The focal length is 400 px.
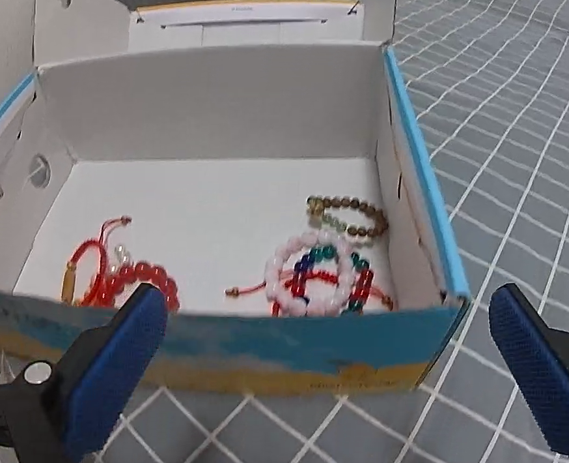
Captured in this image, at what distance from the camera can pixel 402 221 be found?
0.815 ft

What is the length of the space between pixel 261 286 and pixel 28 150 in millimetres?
256

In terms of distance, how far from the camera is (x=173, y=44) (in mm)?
512

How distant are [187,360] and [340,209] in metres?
0.189

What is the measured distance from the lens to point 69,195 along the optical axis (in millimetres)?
371

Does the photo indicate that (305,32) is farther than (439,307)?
Yes

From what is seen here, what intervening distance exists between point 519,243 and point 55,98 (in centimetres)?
45.1

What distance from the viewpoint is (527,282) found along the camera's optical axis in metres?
0.267

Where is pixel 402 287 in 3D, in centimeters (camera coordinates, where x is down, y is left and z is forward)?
(3.7, -7.5, 25.0)

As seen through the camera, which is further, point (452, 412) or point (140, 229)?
point (140, 229)

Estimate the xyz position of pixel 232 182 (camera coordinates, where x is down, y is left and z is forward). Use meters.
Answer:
(-0.044, 0.049, 0.366)

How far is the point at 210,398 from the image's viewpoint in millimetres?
243

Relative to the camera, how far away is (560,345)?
0.238 feet

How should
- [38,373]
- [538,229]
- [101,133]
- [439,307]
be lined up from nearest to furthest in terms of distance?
[38,373] → [439,307] → [538,229] → [101,133]

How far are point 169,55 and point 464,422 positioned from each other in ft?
1.149

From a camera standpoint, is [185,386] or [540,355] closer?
[540,355]

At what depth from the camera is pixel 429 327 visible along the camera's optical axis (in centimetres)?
16.0

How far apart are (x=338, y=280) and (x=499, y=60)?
0.511 meters

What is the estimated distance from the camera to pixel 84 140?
379 mm

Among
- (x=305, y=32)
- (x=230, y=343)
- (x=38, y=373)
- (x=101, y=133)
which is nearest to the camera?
(x=38, y=373)

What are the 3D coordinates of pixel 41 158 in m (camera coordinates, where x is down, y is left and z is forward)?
(-0.063, 0.246, 0.345)

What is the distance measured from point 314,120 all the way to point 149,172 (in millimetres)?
172

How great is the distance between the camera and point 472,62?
0.538 meters
